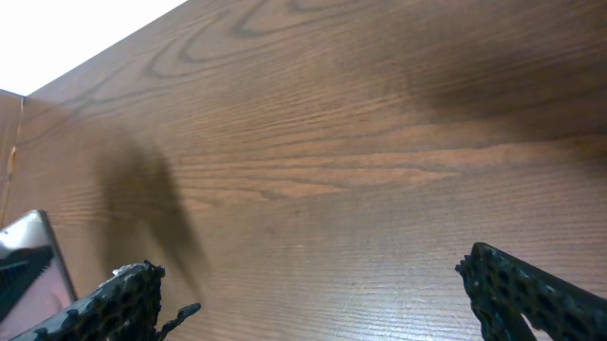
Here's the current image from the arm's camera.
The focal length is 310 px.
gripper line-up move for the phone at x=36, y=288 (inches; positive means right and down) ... (-10, +6)
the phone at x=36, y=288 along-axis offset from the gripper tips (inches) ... 6
